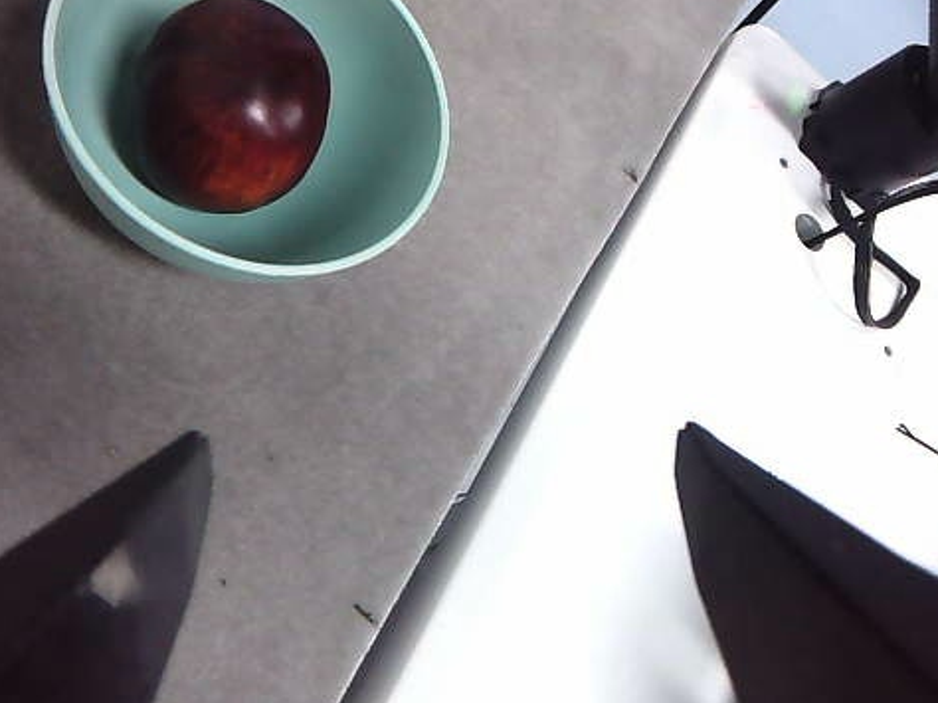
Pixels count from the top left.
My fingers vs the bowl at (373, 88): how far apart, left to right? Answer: 2.6 centimetres left
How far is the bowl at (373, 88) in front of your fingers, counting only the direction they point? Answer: 20.5 centimetres
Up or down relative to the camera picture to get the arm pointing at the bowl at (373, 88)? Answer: up
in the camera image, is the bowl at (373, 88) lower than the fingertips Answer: no
